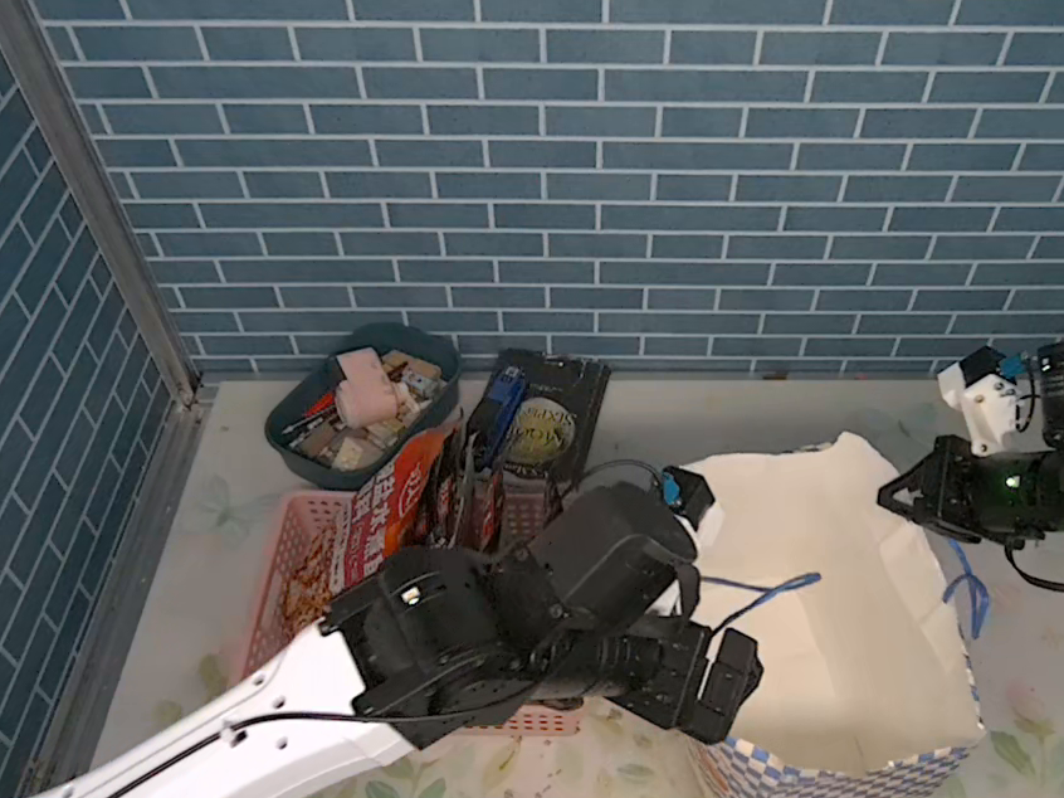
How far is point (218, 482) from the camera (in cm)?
112.6
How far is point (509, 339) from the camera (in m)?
1.231
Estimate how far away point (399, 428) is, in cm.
114.7
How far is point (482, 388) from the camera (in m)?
1.206
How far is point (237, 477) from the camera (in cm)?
113.6
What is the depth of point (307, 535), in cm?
104.2
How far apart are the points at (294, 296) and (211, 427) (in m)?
0.198
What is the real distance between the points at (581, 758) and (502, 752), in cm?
7.8
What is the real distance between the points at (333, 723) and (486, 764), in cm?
53.1
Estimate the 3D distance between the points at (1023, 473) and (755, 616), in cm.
20.9
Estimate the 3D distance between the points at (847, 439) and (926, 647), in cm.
18.0
